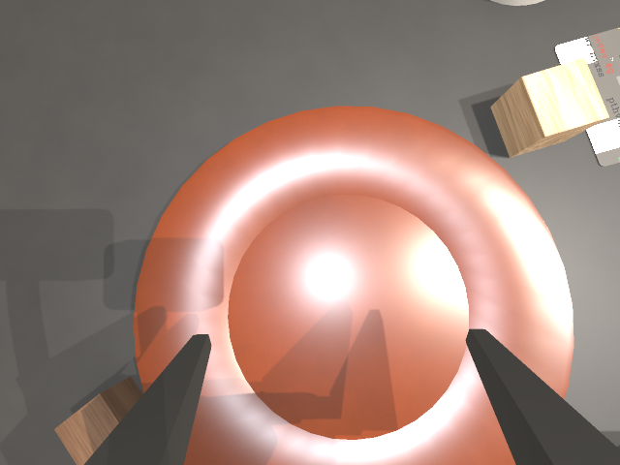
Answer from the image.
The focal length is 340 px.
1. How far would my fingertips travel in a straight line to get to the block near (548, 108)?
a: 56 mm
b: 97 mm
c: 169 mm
c: 169 mm
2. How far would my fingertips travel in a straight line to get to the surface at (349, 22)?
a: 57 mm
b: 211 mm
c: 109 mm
b: 211 mm
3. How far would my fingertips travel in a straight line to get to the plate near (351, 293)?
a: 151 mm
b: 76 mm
b: 76 mm
